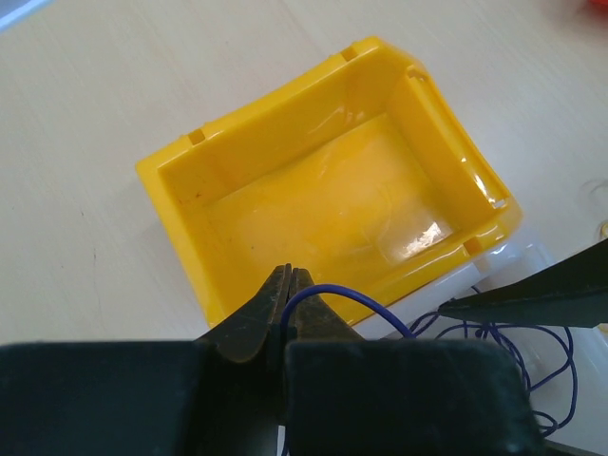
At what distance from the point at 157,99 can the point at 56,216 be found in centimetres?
11.1

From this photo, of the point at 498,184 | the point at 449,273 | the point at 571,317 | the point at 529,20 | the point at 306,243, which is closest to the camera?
the point at 571,317

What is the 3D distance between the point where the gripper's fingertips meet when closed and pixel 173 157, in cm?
8.8

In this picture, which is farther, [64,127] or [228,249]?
[64,127]

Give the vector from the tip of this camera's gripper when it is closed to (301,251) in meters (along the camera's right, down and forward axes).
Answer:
(0.003, -0.004, 0.097)

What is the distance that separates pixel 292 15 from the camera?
0.921ft

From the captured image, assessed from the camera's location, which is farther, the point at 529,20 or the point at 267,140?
the point at 529,20

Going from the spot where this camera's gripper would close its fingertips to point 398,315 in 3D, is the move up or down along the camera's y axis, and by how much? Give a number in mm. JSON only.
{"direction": "down", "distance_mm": 20}

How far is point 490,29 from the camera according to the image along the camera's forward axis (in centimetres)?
27.1

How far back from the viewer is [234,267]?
9.56 inches

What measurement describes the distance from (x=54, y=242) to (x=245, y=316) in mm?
233

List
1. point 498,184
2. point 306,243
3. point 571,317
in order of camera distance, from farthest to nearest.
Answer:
point 306,243
point 498,184
point 571,317

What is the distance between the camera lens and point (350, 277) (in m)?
0.243

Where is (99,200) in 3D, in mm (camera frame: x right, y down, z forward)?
(-148, -23, 263)

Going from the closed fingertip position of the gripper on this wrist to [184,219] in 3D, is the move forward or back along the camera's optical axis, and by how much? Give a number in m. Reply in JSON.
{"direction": "forward", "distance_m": 0.034}

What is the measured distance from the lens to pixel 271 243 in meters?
0.248

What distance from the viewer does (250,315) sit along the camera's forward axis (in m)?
0.094

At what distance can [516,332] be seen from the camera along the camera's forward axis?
236mm

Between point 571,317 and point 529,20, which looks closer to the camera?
point 571,317

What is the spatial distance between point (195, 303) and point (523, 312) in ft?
0.627

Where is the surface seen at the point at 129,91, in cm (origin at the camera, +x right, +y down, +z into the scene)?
(-13.3, -10.6, 27.7)

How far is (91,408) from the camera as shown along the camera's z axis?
0.030 m

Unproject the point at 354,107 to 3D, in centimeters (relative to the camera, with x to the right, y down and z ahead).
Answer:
(3.0, -7.9, 23.2)

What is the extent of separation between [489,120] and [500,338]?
5.86 inches

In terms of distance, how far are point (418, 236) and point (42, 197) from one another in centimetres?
26.8

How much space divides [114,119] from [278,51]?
132 mm

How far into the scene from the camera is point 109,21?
0.944 feet
